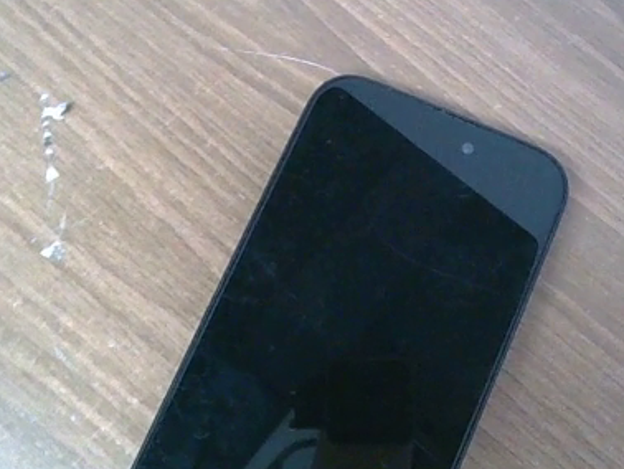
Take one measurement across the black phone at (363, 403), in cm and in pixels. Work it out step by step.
Actual size ≈ 7.1 cm
Opposite edges: (196, 333), (465, 447)
Apparent size = √((465 − 196)² + (447 − 333)²) = 292 px
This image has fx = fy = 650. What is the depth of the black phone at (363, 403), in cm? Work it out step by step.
Depth = focal length × actual size ÷ apparent size = 650 × 7.1 ÷ 292 = 15.8 cm
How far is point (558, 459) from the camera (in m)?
0.161
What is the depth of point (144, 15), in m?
0.183
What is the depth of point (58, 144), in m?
0.176
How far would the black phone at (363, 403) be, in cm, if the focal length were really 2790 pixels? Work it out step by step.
Depth = focal length × actual size ÷ apparent size = 2790 × 7.1 ÷ 292 = 67.8 cm
